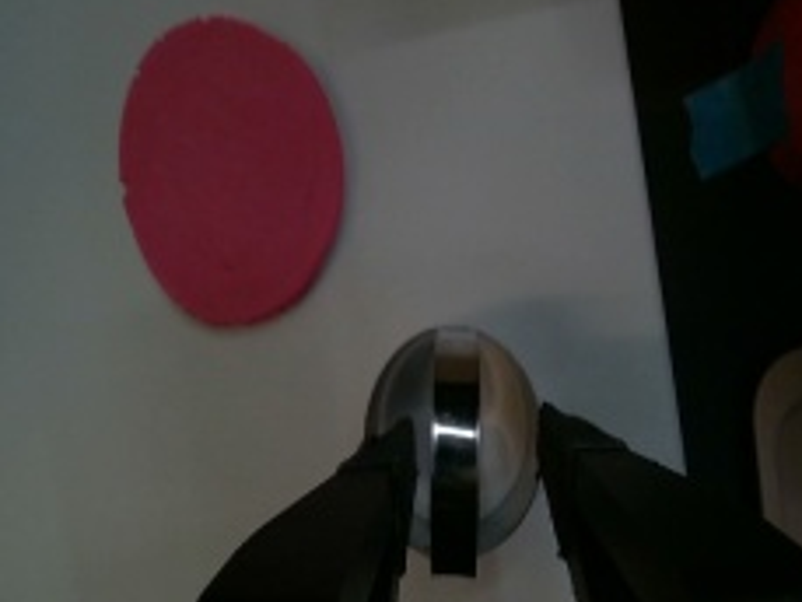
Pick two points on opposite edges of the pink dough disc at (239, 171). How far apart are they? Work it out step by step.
True size ≈ 7.9 cm
Opposite edges: (120, 171), (344, 171)
Apparent size = 344 − 120 = 224 px
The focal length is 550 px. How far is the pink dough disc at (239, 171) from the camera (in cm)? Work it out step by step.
Distance = focal length × true size ÷ apparent size = 550 × 7.9 ÷ 224 = 19.4 cm
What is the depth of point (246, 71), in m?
0.187
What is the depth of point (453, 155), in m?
0.195
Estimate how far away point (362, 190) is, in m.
0.195
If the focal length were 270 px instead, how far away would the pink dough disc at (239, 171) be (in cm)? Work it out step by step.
Distance = focal length × true size ÷ apparent size = 270 × 7.9 ÷ 224 = 9.5 cm
